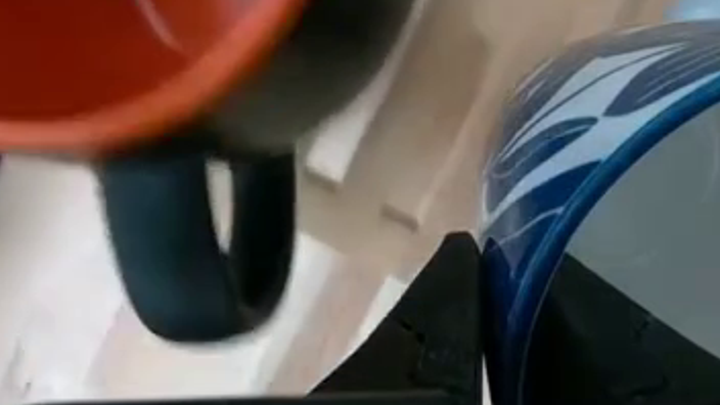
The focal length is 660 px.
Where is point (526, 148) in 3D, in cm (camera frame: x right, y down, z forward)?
(2.8, -0.9, 10.9)

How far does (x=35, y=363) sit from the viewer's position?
1.000 feet

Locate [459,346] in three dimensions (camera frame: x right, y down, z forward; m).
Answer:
(0.010, 0.015, 0.068)

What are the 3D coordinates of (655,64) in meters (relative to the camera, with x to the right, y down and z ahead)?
(0.046, -0.021, 0.096)

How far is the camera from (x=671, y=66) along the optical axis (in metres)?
0.091

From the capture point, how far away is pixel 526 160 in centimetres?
10.5

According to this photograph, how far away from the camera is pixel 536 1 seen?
216mm

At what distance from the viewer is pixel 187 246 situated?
0.357 feet

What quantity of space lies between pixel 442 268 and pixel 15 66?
0.085 m

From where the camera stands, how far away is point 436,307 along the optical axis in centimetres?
7.8

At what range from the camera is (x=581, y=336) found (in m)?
0.069

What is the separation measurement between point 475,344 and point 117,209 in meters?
0.061

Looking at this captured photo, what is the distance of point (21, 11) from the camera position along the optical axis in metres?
0.131

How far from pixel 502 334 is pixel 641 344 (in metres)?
0.019

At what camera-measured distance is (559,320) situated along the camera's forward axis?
7.5 centimetres
